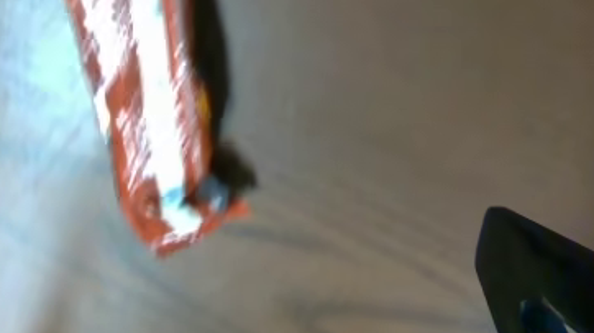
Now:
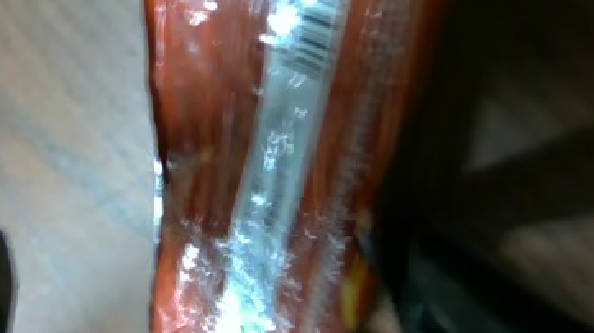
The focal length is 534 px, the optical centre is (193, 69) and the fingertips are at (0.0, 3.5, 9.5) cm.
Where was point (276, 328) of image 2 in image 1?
[181, 141]
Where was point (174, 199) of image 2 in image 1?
[110, 108]
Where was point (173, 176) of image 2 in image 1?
[105, 96]
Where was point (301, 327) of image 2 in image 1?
[184, 130]
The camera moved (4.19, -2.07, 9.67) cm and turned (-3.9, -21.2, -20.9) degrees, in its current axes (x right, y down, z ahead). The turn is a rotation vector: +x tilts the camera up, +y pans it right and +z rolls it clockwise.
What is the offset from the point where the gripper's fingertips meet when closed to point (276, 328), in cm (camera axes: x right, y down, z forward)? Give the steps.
In image 1: (181, 141)
Lens distortion: small
Without the rotation = (181, 141) rotated by (3.9, 21.2, 20.9) degrees = (361, 135)
Shift in y = 135 − 328 = -193 px
Pixels from centre = 135 − 69 = 66 px
Depth = (focal length × move down − pixels from centre × move ahead) / shift = (534 × (-2.07) − 66 × 9.67) / (-193) = (-1105.38 − 638.22) / (-193) = -1743.6 / (-193) = 9.0 cm
Right of the camera = (x − centre x) × depth / focal length = (276 − 193) × 9.0 / 534 = 1.4 cm
Down from the camera = (y − centre y) × depth / focal length = (328 − 69) × 9.0 / 534 = 4.4 cm
From the fingertips = (right, down, depth) − fingertips = (1.4, 4.4, 9.0) − (0.0, 3.5, 9.5) = (1.4, 0.9, -0.5) cm
Is that point where the fingertips would close? yes
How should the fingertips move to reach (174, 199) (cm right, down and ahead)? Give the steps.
In image 1: (110, 108)
Lens distortion: small
Without the rotation = (110, 108) rotated by (3.9, 21.2, 20.9) degrees = (304, 76)
Shift in x = 304 − 174 = 130 px
Pixels from centre = 304 − 193 = 111 px
Depth = (focal length × move right − pixels from centre × move ahead) / shift = (534 × 4.19 − 111 × 9.67) / 130 = (2237.46 − 1073.37) / 130 = 1164.09 / 130 = 9.0 cm
Right of the camera = (x − centre x) × depth / focal length = (174 − 193) × 9.0 / 534 = -0.3 cm
Down from the camera = (y − centre y) × depth / focal length = (199 − 69) × 9.0 / 534 = 2.2 cm
From the fingertips = (right, down, depth) − fingertips = (-0.3, 2.2, 9.0) − (0.0, 3.5, 9.5) = (-0.3, -1.3, -0.5) cm
Is that point where the fingertips would close? maybe
